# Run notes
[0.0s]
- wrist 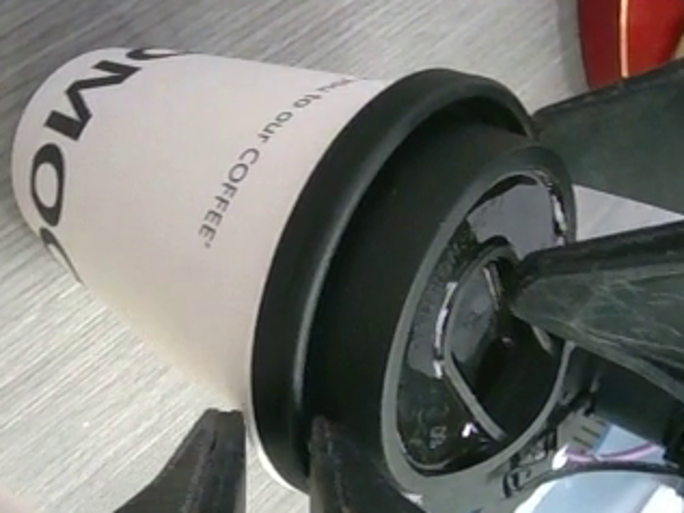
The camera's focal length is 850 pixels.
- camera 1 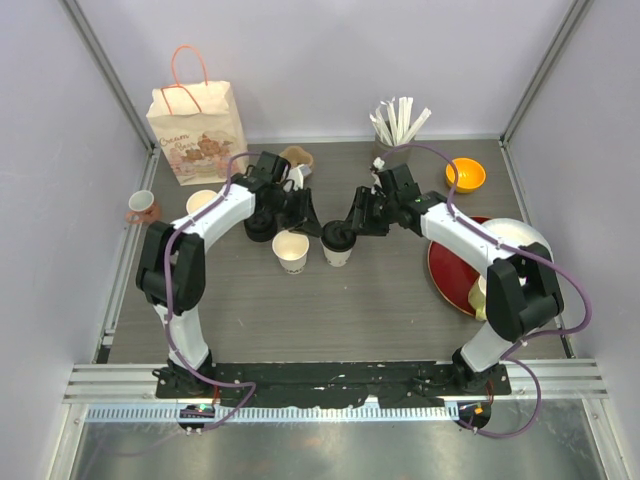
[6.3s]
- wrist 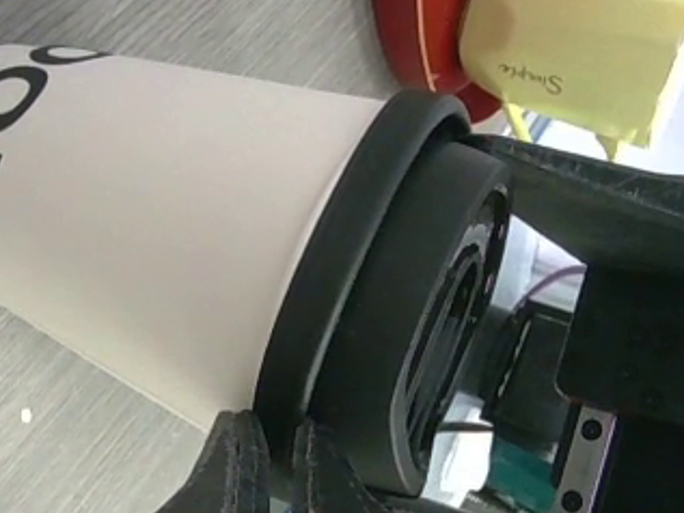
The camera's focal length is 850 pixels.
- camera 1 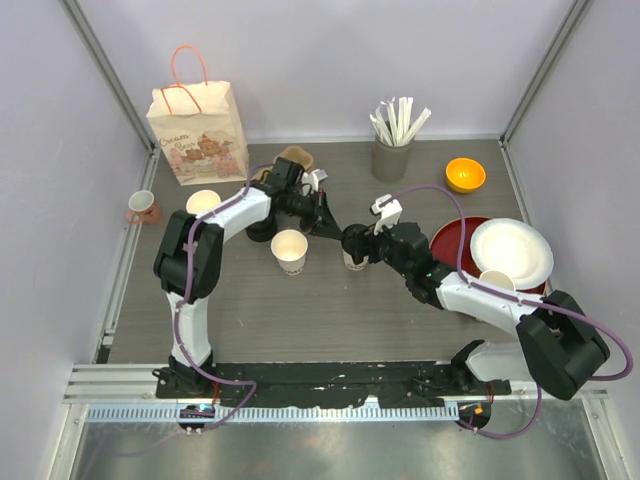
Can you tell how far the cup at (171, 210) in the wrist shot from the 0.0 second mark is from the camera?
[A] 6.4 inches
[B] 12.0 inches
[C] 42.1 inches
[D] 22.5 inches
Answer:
[A] 6.4 inches
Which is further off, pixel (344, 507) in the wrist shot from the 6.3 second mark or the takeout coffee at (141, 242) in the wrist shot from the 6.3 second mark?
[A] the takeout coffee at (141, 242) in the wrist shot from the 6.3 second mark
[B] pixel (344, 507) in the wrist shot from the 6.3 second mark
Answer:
[A] the takeout coffee at (141, 242) in the wrist shot from the 6.3 second mark
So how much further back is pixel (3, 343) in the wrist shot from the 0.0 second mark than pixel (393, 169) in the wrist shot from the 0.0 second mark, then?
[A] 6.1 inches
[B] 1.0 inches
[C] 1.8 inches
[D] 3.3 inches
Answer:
[D] 3.3 inches
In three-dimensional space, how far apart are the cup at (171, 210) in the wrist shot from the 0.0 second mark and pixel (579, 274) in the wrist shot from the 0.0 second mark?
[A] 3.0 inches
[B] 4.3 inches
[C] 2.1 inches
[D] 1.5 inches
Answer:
[A] 3.0 inches
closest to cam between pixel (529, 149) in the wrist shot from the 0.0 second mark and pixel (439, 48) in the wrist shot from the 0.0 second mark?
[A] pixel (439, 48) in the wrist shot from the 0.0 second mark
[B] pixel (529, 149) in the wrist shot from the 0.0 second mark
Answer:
[B] pixel (529, 149) in the wrist shot from the 0.0 second mark
